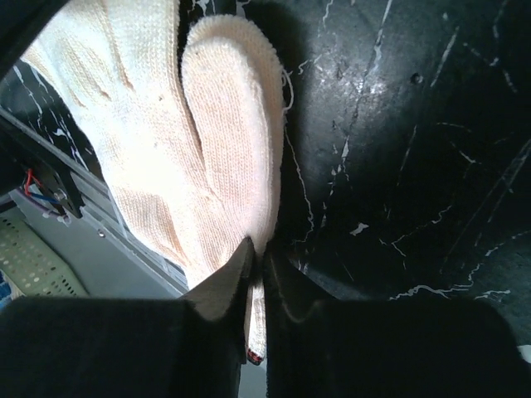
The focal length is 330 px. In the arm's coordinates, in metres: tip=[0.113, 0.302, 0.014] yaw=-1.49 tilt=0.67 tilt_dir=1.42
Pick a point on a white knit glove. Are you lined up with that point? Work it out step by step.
White knit glove: pixel (192, 182)
Going straight down, the gripper lands at: (265, 240)
Error right in the image ≈ -0.025 m
Error up in the image ≈ 0.032 m
Image right, in the arm's axes = (cos(yaw), sin(yaw)) = (cos(-1.49), sin(-1.49)) = (0.081, -0.997)
Image up, in the arm's axes = (-sin(yaw), cos(yaw)) = (0.997, 0.081)
Move = error right × image right + error up × image up = -0.025 × (0.081, -0.997) + 0.032 × (0.997, 0.081) = (0.030, 0.028) m
New position = tip + move = (0.113, 0.302) + (0.030, 0.028) = (0.143, 0.330) m
Length of the move = √(0.030² + 0.028²) = 0.041 m
Lined up (within 0.02 m)? 0.041 ≥ 0.02, so no
